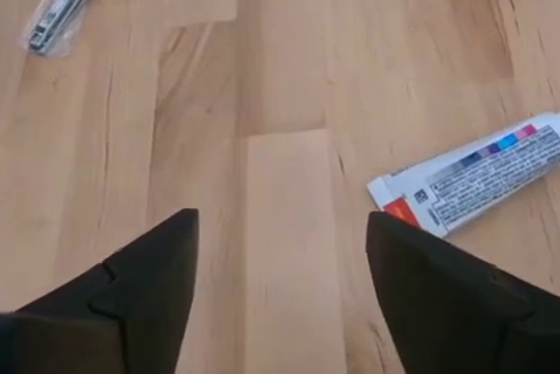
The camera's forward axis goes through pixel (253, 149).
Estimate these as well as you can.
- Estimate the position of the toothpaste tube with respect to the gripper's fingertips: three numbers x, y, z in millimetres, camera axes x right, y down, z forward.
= [69, 0, 78]
